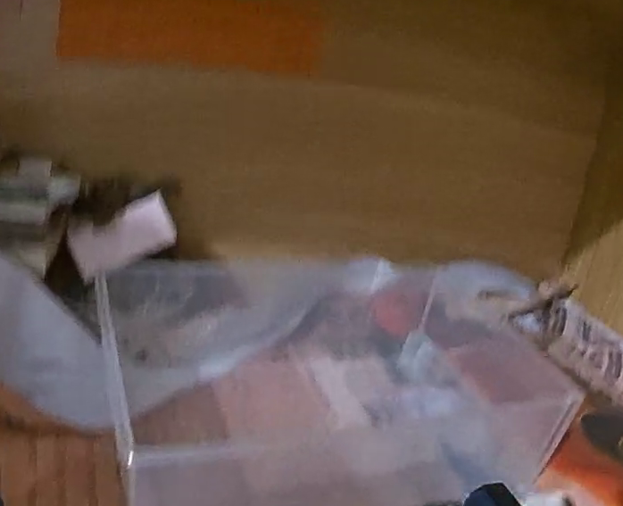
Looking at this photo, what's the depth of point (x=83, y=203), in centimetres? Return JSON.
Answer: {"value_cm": 35.8}
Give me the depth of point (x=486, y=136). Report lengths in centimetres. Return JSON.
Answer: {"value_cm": 49.7}
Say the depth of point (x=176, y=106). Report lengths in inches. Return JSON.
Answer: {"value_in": 16.1}
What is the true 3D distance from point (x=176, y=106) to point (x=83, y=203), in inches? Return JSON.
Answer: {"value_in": 4.3}
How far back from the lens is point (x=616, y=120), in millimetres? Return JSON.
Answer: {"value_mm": 501}
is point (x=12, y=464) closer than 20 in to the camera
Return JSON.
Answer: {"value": true}
